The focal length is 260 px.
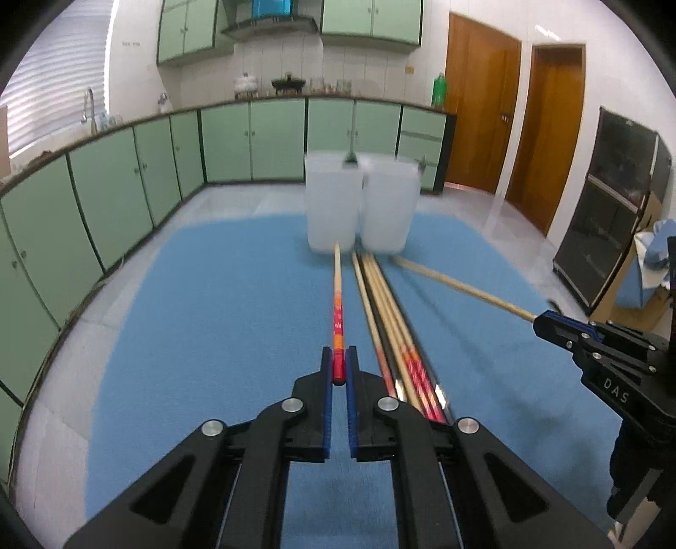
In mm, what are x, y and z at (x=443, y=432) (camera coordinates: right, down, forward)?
(31, 43, 64)

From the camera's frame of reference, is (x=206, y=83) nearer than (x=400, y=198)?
No

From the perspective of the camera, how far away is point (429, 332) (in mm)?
253

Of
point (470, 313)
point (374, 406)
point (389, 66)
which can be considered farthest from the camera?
point (389, 66)

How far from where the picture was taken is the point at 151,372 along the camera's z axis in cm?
18.8

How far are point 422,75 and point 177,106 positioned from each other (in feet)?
8.222

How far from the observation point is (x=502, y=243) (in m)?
1.565

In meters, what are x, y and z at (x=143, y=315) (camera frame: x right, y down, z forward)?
(-0.227, 0.033, 0.239)

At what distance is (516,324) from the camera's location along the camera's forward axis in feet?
0.875

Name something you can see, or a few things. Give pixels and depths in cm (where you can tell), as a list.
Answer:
- black cabinet [613, 203]
- red-patterned chopstick [337, 304]
- blue cloth [211, 317]: 24.9 cm

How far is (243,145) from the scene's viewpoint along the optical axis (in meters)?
1.830

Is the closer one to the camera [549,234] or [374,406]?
[374,406]

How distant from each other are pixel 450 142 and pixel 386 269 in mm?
2034

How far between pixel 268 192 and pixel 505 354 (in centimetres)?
201.8

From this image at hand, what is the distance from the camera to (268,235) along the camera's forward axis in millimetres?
383

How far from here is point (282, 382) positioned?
202 mm

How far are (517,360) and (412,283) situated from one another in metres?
0.160

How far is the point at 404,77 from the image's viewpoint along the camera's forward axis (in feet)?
5.923
